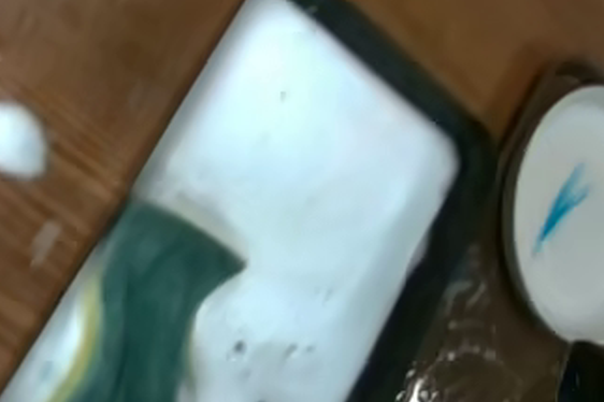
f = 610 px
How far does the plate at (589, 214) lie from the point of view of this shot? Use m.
Approximately 0.451 m.
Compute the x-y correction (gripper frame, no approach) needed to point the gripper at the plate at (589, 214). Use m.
The gripper should go 0.247 m right and 0.162 m down.
